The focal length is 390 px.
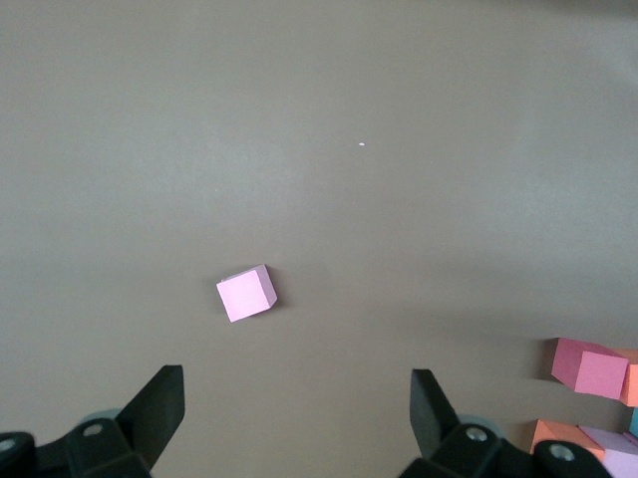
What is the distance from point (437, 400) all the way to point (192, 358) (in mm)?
574

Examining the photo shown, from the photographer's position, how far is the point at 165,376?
0.449ft

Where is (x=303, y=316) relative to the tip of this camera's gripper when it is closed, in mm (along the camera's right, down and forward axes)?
(-19, 52, 441)

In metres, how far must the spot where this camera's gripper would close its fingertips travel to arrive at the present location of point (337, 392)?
0.481

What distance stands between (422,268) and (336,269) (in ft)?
0.427

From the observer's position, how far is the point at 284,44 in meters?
0.575

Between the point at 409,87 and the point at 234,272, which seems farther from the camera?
the point at 234,272

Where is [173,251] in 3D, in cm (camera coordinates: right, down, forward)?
(-23.5, 1.3, 61.3)

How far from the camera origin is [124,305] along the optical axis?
0.626 meters

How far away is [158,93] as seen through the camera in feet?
1.950

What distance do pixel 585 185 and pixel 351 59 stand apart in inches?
15.38

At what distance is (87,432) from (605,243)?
66.9 cm

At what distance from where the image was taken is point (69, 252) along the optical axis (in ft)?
2.052

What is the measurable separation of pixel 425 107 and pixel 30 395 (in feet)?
2.615

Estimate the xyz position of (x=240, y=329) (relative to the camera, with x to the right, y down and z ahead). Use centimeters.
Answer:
(-13.0, 13.7, 61.5)

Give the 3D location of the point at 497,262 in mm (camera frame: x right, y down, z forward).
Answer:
(264, 29, 578)

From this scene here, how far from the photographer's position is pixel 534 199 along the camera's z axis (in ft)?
1.859

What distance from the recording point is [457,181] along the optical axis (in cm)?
57.2

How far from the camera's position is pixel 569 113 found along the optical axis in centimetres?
55.4

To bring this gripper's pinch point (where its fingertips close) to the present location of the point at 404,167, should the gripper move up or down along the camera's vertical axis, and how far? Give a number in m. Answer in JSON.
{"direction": "up", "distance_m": 0.175}

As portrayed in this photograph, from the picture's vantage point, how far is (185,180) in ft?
1.975

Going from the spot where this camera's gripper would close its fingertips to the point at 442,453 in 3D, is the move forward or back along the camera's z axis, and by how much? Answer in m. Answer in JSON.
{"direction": "back", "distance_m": 0.068}

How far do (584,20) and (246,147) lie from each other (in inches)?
20.40
